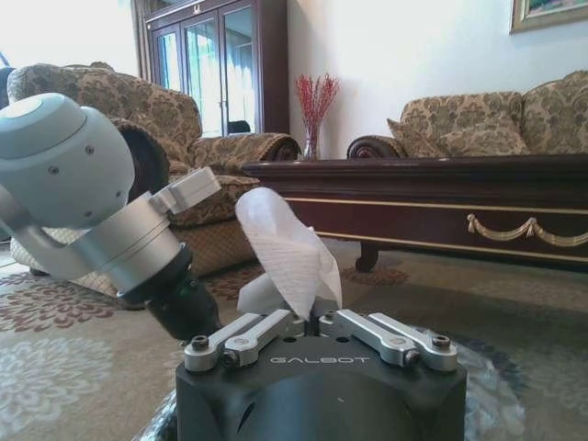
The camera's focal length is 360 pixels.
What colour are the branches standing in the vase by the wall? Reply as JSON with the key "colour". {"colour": "red"}
Can you tell how far point (558, 316) is from the camera? No need to be exact. Don't use digits. one hundred sixteen centimetres
how far apart point (558, 316) and point (381, 104)
No need to be exact. Don't use digits. two hundred eighteen centimetres
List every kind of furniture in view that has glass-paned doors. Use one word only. Cabinet
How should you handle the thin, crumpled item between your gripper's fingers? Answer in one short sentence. Hold it with a light grip and avoid pulling sharply, as it looks soft and could tear.
